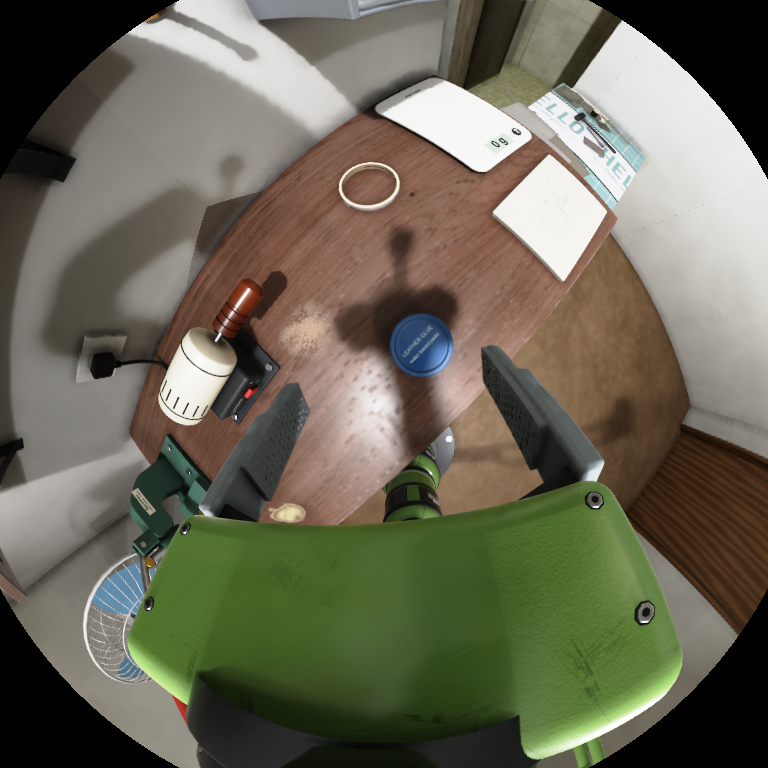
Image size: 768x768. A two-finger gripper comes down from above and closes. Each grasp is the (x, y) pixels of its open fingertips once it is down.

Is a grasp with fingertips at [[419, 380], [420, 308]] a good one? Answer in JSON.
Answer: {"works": true}

